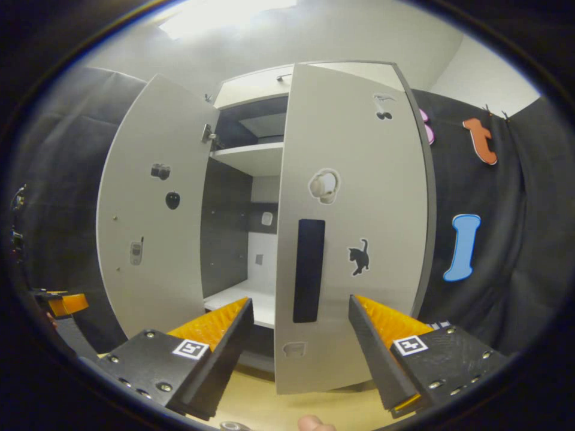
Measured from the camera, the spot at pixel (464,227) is 50 cm away.
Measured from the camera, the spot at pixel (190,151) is 36 cm away.
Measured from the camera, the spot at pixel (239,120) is 52 cm away.
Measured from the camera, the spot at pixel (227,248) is 58 cm away.
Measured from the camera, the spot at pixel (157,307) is 27 cm away.
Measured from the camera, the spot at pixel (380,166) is 26 cm away.
